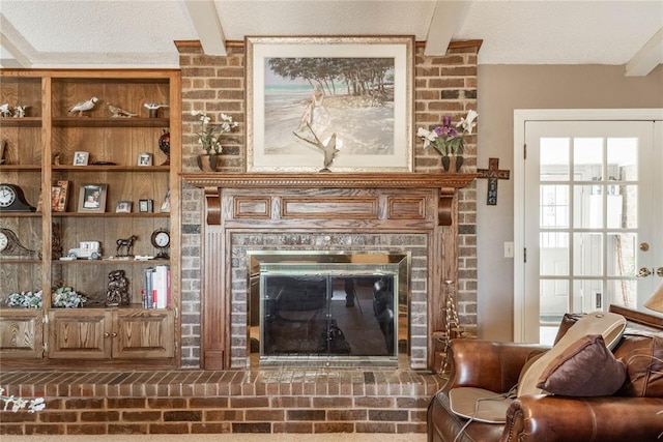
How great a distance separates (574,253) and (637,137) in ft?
2.96

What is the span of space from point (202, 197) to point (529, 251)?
7.42 ft

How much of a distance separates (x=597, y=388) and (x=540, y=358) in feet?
1.14

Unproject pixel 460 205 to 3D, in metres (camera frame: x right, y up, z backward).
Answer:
(0.86, 0.10, -2.80)

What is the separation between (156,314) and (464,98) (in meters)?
2.49

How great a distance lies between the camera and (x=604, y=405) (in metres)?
1.34

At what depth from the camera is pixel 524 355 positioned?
194 cm

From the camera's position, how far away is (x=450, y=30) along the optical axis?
99.0 inches

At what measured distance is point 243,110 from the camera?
279 cm

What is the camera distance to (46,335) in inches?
109

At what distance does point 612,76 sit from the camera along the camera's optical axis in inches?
114

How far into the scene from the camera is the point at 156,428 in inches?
98.7

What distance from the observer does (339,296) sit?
9.29 feet

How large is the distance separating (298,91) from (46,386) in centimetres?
240

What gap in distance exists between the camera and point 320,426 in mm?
2504

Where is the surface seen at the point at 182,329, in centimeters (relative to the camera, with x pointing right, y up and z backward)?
(-99, -72, -278)

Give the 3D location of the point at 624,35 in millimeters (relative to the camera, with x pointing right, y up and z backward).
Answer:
(1861, 1179, -2666)

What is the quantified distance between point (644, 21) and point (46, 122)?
3.88 meters
